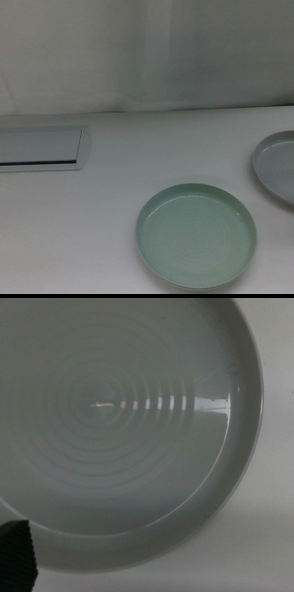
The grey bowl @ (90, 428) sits 113mm from the gripper's fingertips.
